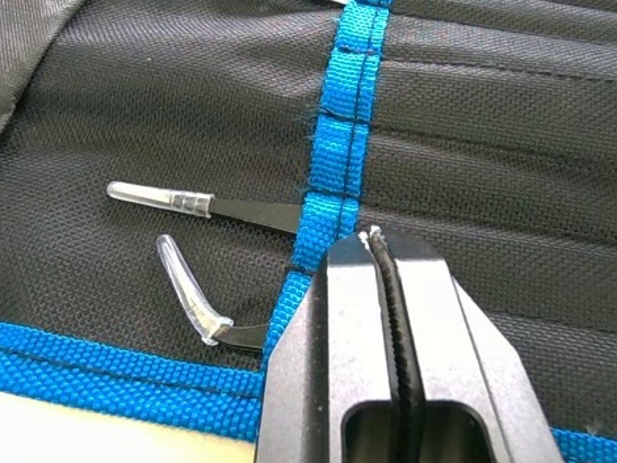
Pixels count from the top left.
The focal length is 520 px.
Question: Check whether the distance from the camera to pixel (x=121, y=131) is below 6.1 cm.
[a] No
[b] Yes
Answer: a

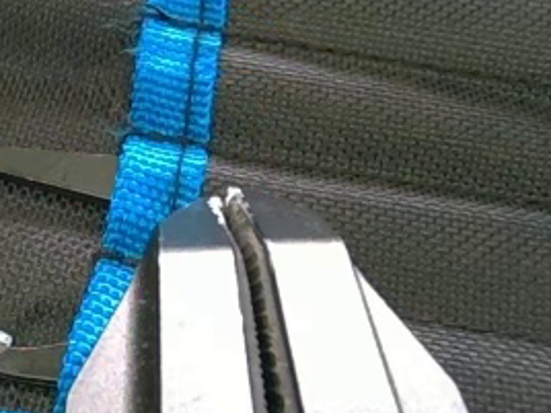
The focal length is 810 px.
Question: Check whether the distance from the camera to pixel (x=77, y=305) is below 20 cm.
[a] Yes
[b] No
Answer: a

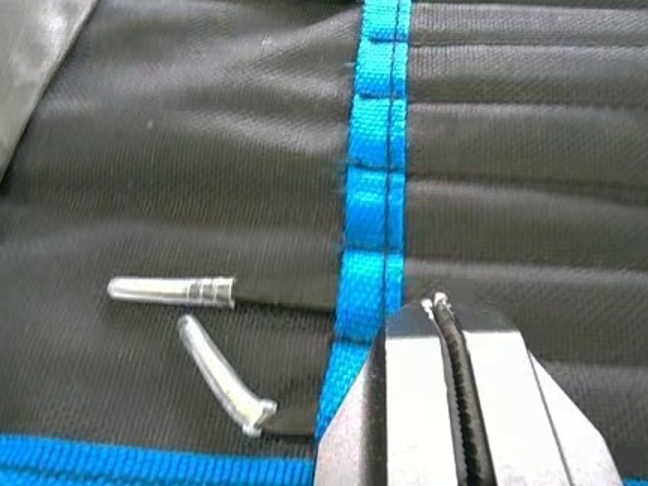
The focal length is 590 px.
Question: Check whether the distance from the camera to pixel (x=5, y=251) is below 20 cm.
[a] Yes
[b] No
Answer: a

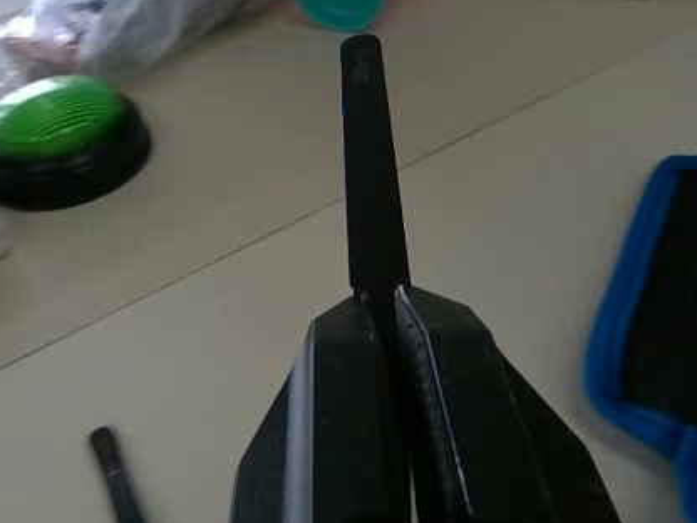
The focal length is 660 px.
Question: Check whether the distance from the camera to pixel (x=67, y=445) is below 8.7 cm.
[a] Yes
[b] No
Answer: b

